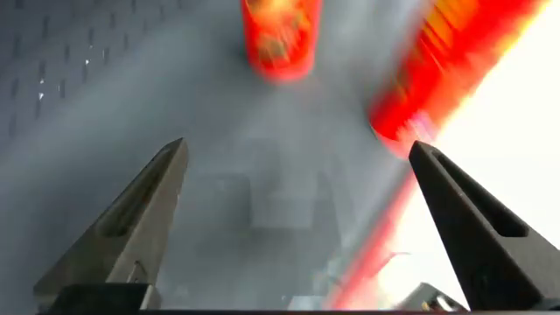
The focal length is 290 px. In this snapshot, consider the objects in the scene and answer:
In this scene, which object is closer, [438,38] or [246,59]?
[438,38]

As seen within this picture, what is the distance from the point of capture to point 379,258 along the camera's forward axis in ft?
0.676

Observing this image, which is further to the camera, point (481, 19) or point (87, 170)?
point (87, 170)

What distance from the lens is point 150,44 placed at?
0.308m

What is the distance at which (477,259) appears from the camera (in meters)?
0.083

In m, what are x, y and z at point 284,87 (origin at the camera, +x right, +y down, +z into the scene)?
(0.004, -0.072, 0.273)

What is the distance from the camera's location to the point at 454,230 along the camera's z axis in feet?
0.309

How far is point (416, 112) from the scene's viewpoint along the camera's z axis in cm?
21.3

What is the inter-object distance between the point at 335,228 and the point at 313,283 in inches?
1.64

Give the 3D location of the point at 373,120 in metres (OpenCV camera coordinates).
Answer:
(0.082, -0.038, 0.251)

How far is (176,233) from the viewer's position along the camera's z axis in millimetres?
218

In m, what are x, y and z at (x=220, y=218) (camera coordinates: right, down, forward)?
(-0.047, 0.042, 0.221)

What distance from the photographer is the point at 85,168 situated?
0.246 metres

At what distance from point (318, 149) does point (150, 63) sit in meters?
0.199

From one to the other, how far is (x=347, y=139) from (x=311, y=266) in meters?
0.109

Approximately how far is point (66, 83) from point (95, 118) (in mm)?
51

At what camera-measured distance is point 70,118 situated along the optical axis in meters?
0.270

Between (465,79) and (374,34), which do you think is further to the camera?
(374,34)

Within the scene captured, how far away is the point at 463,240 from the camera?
0.293 feet

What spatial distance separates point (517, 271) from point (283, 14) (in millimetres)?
223

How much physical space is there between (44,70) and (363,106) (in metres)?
0.294

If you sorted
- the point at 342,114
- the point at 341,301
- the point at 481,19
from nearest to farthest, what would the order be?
the point at 481,19 → the point at 341,301 → the point at 342,114

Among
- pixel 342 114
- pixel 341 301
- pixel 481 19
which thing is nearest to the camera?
pixel 481 19
